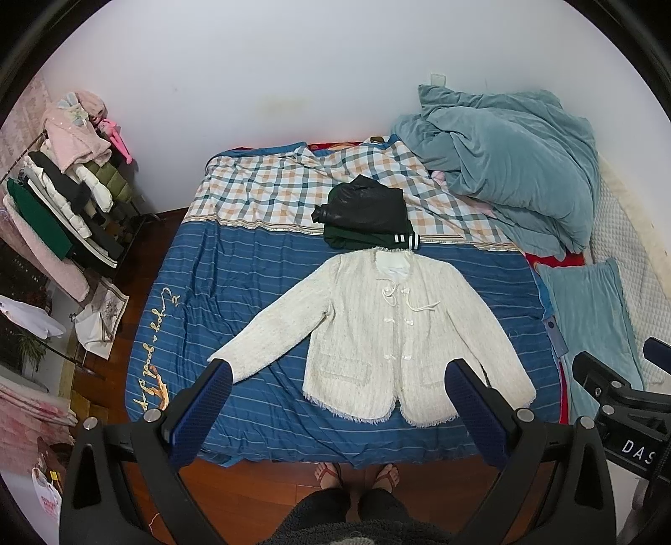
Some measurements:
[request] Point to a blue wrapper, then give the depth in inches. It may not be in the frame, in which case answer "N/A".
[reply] N/A
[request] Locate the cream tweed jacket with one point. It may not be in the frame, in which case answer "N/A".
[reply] (378, 336)
